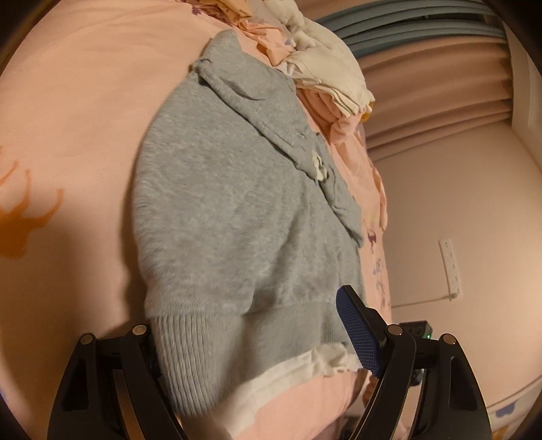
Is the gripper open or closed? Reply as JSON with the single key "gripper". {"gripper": "open"}
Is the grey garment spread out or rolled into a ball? Spread out
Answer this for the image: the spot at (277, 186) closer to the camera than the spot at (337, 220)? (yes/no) yes
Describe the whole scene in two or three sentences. A grey knit garment with a ribbed edge is spread out on a peach-coloured patterned cloth, with more fabric bunched up beyond it. Black gripper fingers reach in from the bottom of the view. A plain pale wall with a white fitting on it is off to the right.
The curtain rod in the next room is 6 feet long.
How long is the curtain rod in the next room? The curtain rod in the next room is 6 feet long.
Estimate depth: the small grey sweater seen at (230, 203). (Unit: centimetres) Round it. 15 cm
